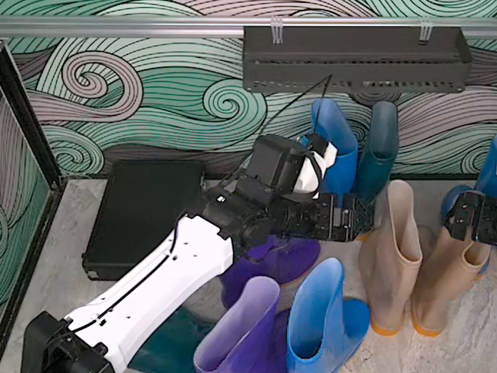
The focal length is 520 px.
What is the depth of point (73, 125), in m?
1.17
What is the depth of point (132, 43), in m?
1.02
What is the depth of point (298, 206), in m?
0.69
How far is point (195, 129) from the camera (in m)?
1.18
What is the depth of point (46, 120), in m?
1.17
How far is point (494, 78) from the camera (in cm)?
107.7
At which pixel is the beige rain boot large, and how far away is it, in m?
(388, 274), 0.815 m
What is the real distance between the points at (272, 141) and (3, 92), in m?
0.73
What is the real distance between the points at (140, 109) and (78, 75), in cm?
14.1
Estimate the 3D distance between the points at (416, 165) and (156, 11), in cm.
68.4
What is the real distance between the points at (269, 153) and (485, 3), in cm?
62.0
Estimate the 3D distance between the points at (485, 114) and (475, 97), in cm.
7.0
